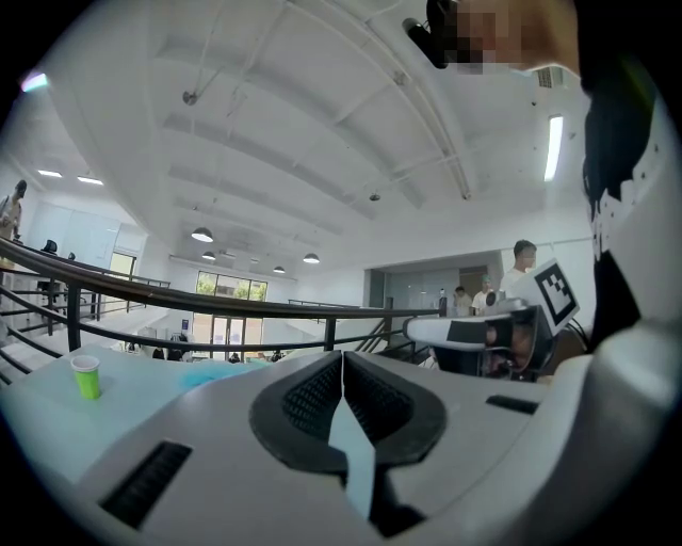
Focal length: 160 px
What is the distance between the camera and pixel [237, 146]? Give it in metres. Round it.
approx. 2.46 metres
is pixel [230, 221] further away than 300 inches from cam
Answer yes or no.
no
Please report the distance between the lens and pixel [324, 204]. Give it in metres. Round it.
approx. 4.64 metres
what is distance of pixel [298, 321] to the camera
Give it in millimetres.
approx. 7185 millimetres
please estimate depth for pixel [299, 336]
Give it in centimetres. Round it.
approx. 776 centimetres
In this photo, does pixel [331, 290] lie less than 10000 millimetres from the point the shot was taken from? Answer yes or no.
yes
